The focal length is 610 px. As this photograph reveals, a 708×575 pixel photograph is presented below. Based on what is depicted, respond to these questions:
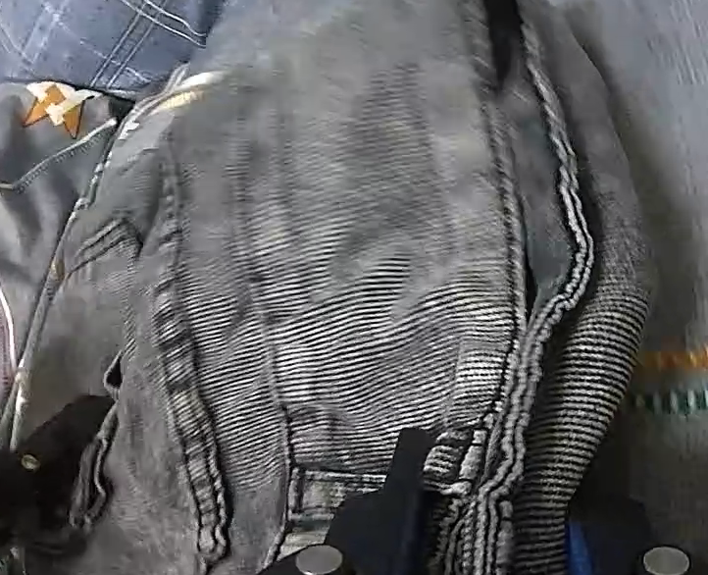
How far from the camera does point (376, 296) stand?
0.425 ft

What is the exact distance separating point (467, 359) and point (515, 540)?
0.034 meters

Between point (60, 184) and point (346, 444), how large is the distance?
1.593ft

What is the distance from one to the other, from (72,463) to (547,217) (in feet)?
0.537

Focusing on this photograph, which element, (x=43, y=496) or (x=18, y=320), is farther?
(x=18, y=320)

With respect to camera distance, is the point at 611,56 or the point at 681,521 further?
the point at 611,56

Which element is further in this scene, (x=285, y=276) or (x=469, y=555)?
(x=285, y=276)

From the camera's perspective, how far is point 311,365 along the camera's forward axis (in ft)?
0.444

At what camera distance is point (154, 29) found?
0.478m

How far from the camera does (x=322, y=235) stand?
138 mm

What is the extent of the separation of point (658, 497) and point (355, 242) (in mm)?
94

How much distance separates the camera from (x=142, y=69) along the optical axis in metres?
0.520

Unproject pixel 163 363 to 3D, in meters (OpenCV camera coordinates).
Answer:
(-0.050, 0.019, 0.151)

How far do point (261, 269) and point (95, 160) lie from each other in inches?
18.13

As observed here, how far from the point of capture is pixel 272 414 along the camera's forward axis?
5.43 inches

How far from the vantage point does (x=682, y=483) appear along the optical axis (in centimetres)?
12.3

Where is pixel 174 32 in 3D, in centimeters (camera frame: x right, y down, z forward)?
(-16.7, -21.8, 48.1)

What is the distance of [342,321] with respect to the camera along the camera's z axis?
0.133 m

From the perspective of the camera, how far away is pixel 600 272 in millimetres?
113

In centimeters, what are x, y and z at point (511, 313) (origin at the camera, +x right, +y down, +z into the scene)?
(2.9, 0.5, 10.8)

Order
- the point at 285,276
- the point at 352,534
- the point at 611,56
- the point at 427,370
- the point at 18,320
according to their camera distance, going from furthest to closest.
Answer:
the point at 18,320 → the point at 611,56 → the point at 285,276 → the point at 427,370 → the point at 352,534

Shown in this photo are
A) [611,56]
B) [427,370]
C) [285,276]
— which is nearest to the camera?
[427,370]

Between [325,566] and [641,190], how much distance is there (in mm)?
127
